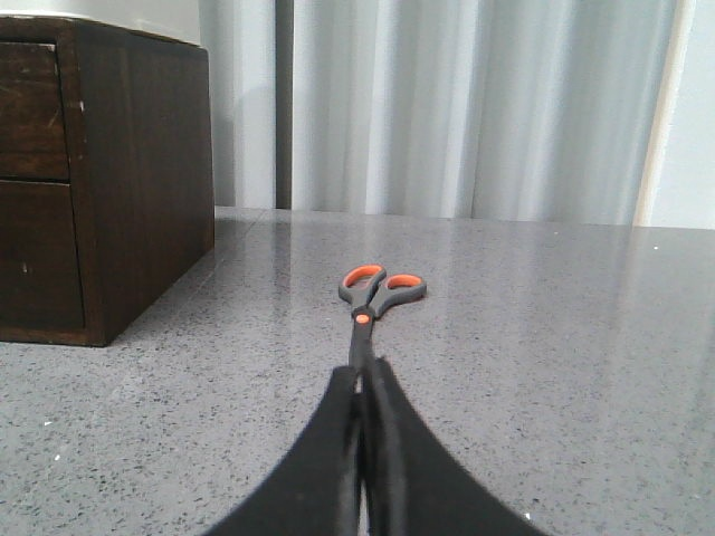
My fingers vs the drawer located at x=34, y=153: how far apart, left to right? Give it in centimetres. 19.8 cm left, approximately.
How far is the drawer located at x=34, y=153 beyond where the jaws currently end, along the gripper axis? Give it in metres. About 0.236 m, forward only.
